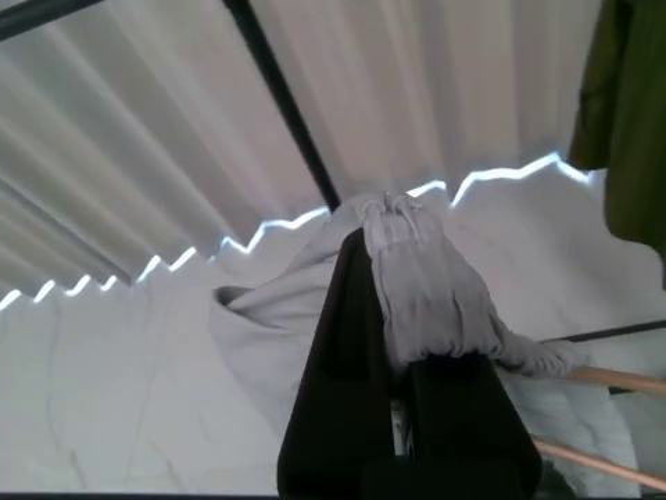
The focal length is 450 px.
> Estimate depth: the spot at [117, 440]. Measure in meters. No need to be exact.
1.48 m
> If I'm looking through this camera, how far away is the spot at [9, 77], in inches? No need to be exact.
47 in
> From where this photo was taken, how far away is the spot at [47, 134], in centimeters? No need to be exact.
134 cm
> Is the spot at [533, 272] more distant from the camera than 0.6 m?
Yes
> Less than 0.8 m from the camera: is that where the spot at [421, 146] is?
No
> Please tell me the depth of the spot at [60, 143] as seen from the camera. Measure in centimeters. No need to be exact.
137 cm
